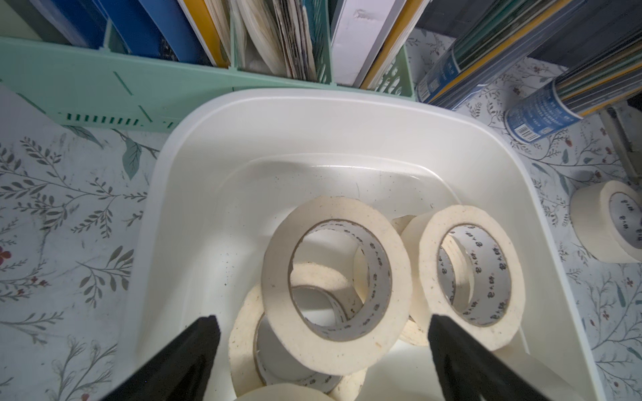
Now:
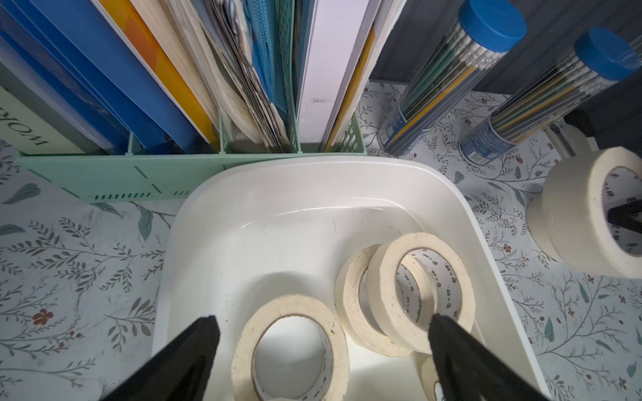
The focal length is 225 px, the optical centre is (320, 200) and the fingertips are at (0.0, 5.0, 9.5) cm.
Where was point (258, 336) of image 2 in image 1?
[263, 307]
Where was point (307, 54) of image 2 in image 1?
out of view
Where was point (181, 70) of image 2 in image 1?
out of view
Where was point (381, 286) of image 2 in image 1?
[420, 264]
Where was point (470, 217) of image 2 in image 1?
[532, 192]
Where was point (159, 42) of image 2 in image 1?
out of view
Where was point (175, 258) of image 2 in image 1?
[161, 201]
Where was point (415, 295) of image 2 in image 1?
[448, 279]
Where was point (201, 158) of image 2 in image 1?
[204, 72]
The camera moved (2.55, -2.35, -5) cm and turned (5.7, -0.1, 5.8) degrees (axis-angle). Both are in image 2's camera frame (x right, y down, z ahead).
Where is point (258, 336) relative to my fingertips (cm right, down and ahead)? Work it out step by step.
Match in image 1: (263, 307)
Lens distortion: small
Corrected for the turn = (263, 307) rotated by (-5.7, 0.1, -5.8) degrees = (273, 341)
Parallax in x = 273 - 258 = 15 px
Pixels from centre = 273 - 320 = -47 px
Depth = (focal length * move right - pixels from centre * move ahead) / parallax = (225 * 2.55 - (-47) * (-5)) / 15 = (573.75 - 235) / 15 = 338.75 / 15 = 22.6 cm
Right of the camera ≈ -6.3 cm
Down from the camera ≈ 12.8 cm
From the fingertips = (right, down, depth) - fingertips = (-6.3, 12.8, 22.6) - (0.0, 5.0, 9.5) = (-6.3, 7.8, 13.1) cm
Between the fingers? no
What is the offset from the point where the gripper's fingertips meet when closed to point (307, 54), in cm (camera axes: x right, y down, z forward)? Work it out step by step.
Match in image 1: out of view, so can't triangulate
Depth ≈ 19.9 cm
Right of the camera ≈ -1.2 cm
Down from the camera ≈ -12.1 cm
From the fingertips = (right, down, depth) - fingertips = (-1.2, -12.1, 19.9) - (0.0, 5.0, 9.5) = (-1.2, -17.1, 10.4) cm
Between the fingers? no
